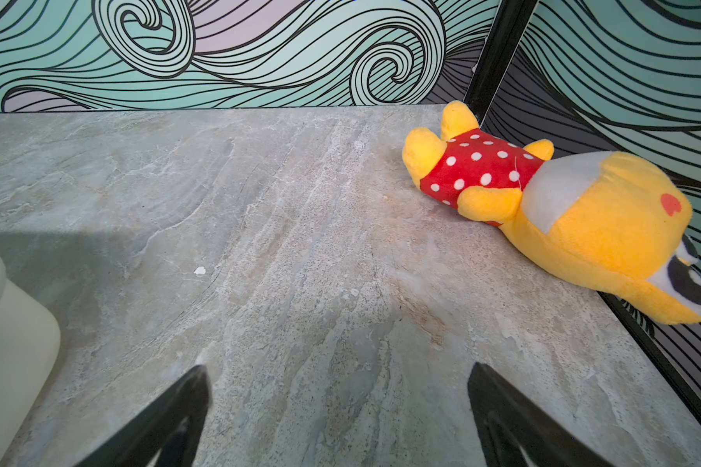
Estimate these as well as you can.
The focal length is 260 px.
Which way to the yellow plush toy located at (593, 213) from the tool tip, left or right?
Right.
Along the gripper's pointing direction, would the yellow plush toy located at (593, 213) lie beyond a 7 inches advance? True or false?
False.
